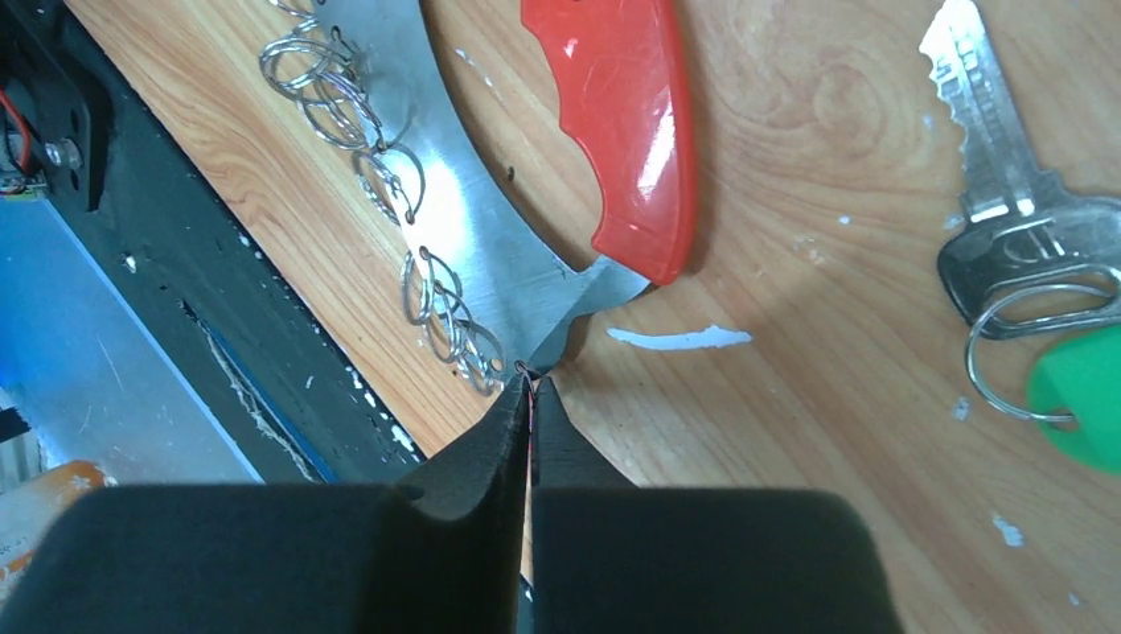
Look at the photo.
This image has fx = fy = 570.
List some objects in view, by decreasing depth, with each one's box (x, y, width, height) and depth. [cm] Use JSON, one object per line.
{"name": "metal key ring", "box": [401, 250, 33, 76], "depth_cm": 17.4}
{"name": "metal key ring", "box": [258, 37, 92, 63], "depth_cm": 16.8}
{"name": "metal key ring", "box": [457, 324, 43, 72], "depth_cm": 16.8}
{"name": "metal key ring", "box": [423, 280, 48, 83], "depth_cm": 16.7}
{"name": "metal key ring", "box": [296, 74, 71, 78], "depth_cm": 16.2}
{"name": "metal key ring", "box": [374, 129, 53, 97], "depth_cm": 15.3}
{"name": "silver key", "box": [920, 0, 201, 339], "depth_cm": 8.7}
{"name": "green key tag", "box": [1027, 326, 94, 148], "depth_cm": 8.5}

